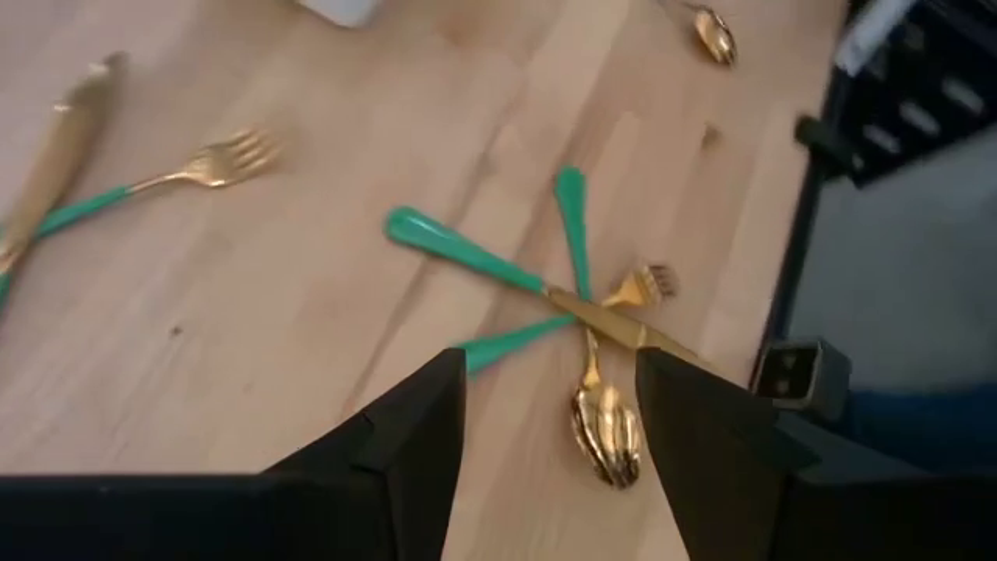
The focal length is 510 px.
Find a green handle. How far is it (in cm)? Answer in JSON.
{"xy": [413, 228], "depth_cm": 29.6}
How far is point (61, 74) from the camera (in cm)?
26.7
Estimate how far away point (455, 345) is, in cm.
29.1
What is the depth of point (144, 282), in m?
0.25
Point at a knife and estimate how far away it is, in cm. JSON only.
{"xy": [84, 106], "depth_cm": 26.5}
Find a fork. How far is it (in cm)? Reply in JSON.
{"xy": [237, 158], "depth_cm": 28.0}
